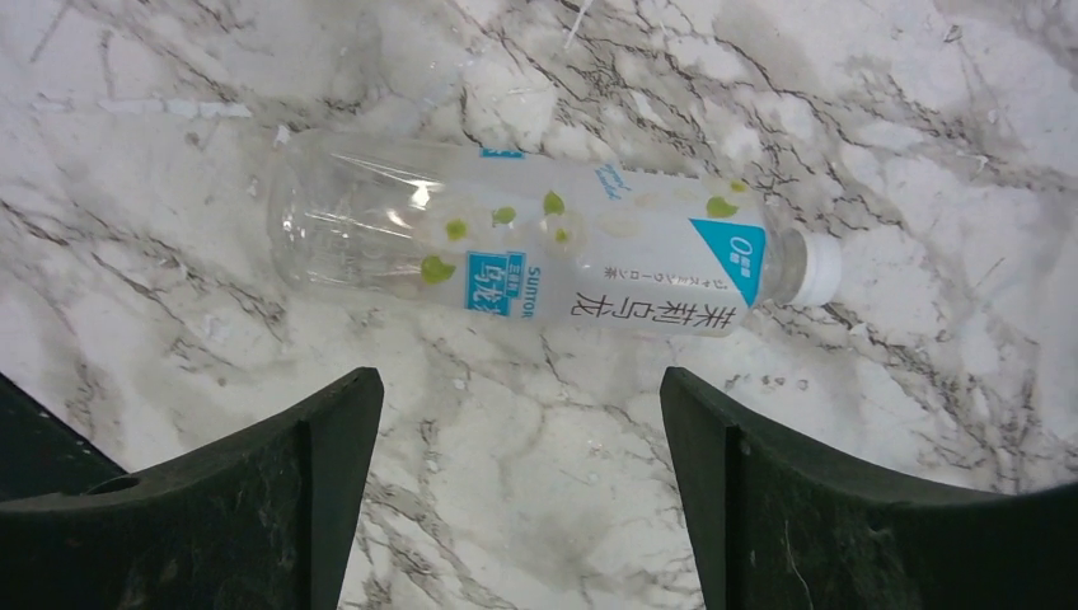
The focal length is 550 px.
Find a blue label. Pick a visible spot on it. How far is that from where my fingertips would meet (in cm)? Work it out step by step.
Where the fingertips would meet: at (517, 376), depth ≈ 14.9 cm
Blue label: at (735, 242), depth ≈ 18.8 cm
Ahead = object depth − fingertip depth = 18.8 − 14.9 = 3.9 cm
Right of the fingertips ≈ 7.3 cm
Down from the fingertips ≈ -4.1 cm
Straight-line distance = √(ahead² + right² + down²) = √(3.9² + 7.3² + (-4.1)²) = 9.2 cm
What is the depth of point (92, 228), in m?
0.240
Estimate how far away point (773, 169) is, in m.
0.245
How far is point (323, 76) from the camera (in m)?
0.228
